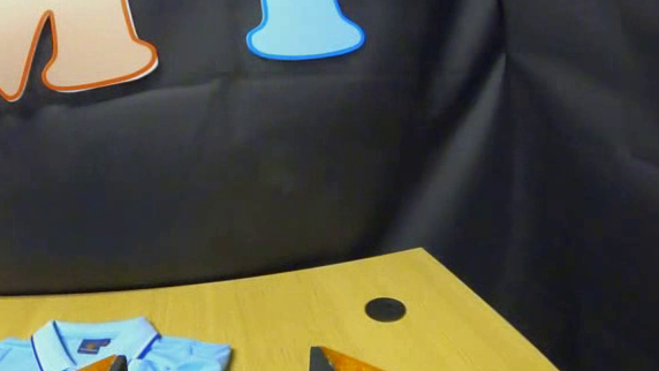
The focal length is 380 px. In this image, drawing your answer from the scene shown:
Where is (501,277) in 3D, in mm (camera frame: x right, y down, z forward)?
(430, 231, 793)

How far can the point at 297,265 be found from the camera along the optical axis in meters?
0.570

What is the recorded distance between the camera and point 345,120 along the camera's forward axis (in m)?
0.522

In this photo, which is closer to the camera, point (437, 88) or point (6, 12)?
point (6, 12)

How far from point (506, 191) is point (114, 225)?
2.419 feet

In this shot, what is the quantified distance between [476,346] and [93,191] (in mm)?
533

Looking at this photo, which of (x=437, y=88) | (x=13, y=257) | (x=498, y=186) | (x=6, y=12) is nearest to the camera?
(x=6, y=12)

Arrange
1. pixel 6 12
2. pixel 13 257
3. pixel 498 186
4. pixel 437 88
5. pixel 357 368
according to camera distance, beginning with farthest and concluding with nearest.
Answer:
pixel 498 186, pixel 437 88, pixel 13 257, pixel 6 12, pixel 357 368

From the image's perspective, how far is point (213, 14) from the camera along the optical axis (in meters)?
0.414

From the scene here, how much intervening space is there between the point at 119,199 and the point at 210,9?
1.029 ft

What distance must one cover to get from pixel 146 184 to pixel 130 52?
7.84 inches

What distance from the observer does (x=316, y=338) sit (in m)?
0.407

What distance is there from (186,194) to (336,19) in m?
0.353

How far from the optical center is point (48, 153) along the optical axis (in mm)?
365

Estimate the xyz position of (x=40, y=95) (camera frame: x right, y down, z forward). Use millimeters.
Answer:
(-344, -137, 339)

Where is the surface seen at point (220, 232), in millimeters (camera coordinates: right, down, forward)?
(-152, 75, 497)

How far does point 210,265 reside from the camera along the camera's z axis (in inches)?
20.05

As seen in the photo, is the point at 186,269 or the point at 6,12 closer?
the point at 6,12

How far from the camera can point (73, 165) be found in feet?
1.258

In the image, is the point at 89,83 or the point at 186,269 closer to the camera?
the point at 89,83

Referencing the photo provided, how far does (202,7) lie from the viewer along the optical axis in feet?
1.331

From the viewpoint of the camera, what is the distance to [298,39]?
46.5cm

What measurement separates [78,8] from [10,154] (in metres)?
0.240
